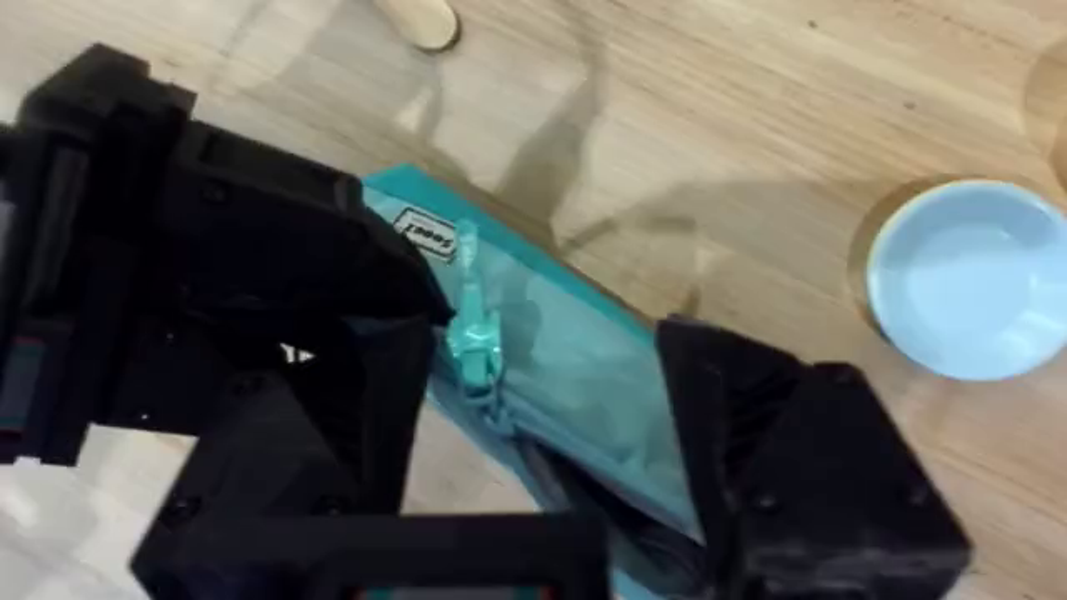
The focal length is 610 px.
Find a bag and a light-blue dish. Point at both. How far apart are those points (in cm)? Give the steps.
Bag: at (582, 384), depth ≈ 21.7 cm
Light-blue dish: at (977, 274), depth ≈ 25.0 cm
Offset across the image ≈ 17.0 cm
Depth offset = 25.0 - 21.7 = 3.3 cm
Straight-line distance = √(offset across the image² + depth offset²) = √(17.0² + 3.3²) = 17.3 cm
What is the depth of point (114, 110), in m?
0.136
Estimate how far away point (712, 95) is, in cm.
27.3
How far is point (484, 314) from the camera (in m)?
0.221
